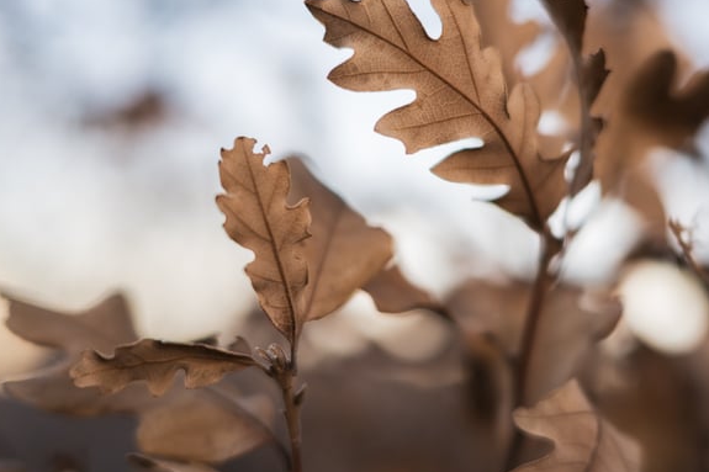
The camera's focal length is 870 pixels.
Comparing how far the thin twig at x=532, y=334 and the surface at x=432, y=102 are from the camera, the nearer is the surface at x=432, y=102.
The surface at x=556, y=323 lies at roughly 9.8 inches from the camera.
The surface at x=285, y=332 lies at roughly 7.6 inches from the camera.
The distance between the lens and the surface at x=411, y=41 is 7.8 inches.
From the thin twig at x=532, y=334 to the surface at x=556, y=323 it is 0.5 inches.
